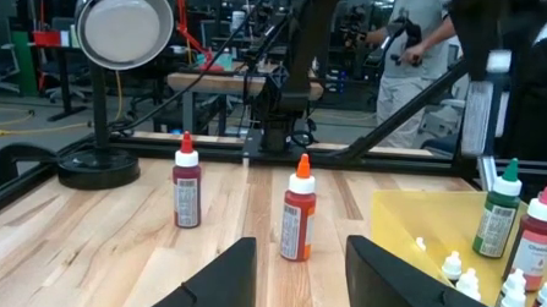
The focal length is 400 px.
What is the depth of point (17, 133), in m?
3.15
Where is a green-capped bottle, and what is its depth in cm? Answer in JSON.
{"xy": [503, 201], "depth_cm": 45.6}
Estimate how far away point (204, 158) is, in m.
0.76
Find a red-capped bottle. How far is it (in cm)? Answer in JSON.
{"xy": [187, 169], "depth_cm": 48.1}
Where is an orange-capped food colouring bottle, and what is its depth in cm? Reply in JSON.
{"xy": [299, 195], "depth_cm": 42.2}
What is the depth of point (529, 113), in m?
1.55
